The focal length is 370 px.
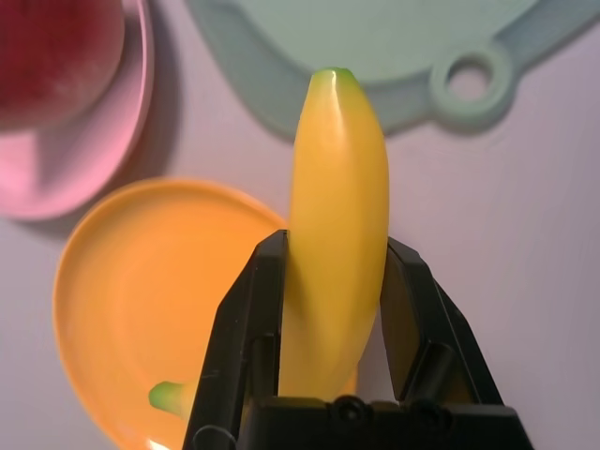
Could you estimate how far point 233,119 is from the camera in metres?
0.197

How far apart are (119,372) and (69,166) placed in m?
0.134

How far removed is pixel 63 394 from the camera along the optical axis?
0.258 meters

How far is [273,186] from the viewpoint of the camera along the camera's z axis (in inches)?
7.74

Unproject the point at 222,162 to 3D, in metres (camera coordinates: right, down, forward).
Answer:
(-0.042, -0.036, 0.203)

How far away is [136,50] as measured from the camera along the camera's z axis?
0.661ft

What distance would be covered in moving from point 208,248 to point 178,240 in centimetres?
1.9

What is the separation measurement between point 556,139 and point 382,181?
0.101 meters

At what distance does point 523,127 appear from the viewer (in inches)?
6.24

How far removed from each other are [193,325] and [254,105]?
131mm

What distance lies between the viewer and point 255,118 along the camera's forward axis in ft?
0.635

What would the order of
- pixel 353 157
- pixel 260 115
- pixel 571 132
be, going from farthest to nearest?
pixel 260 115, pixel 571 132, pixel 353 157

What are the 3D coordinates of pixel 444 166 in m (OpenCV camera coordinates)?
(0.067, -0.028, 0.171)

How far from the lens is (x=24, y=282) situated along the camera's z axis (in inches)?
9.90

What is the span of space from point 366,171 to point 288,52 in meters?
0.110

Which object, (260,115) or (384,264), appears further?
(260,115)

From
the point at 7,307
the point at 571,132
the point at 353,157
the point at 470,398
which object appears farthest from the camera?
the point at 7,307

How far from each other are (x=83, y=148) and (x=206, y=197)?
0.292 feet

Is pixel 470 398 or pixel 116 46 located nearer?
pixel 470 398

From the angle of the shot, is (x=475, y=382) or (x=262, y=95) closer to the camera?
(x=475, y=382)

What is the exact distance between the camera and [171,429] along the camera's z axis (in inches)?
9.18

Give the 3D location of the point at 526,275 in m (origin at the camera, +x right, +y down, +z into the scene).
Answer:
(0.103, 0.022, 0.167)

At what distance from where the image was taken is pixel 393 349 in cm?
10.0
